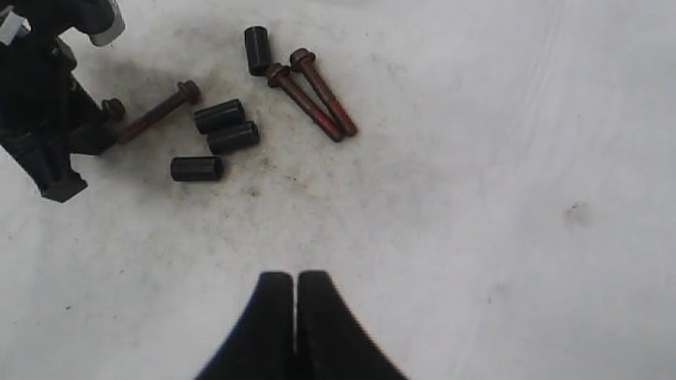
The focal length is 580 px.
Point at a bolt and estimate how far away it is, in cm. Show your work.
Location: (302, 57)
Edges: (295, 51), (357, 127)
Span in the image = sqrt((357 - 295)^2 + (127 - 51)^2) = 98 px
Physical span ≈ 7.1 cm
Distance from the camera = focal length * physical span / span in the image = 580 * 7.1 / 98 = 42.0 cm
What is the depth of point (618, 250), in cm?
34.2
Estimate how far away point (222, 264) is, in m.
0.404
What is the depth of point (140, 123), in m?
0.445
